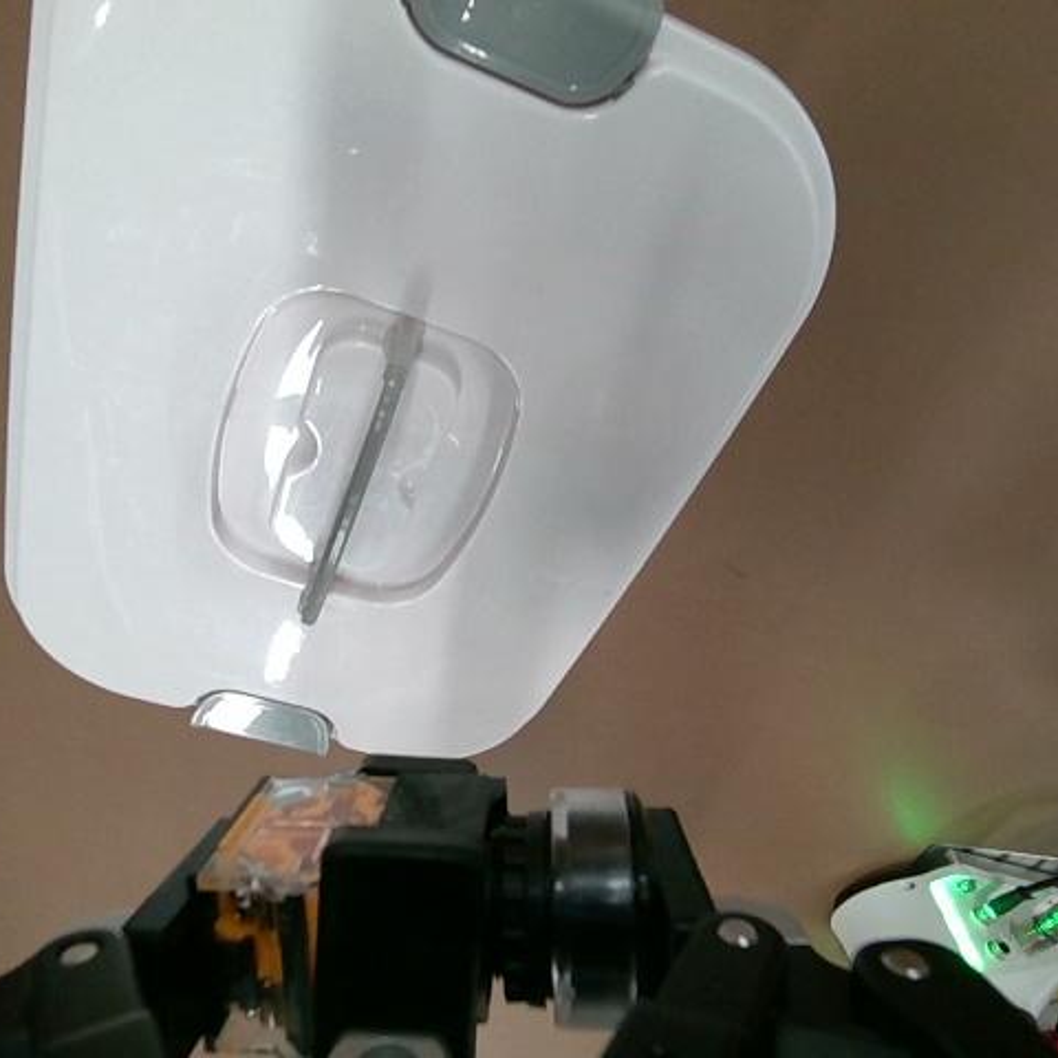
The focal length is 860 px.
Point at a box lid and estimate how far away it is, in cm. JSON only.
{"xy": [452, 199], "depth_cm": 24.5}
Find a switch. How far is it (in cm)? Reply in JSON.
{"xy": [373, 463], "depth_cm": 28.9}
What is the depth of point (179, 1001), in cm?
11.8
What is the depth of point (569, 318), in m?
0.269
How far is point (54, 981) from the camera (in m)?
0.105
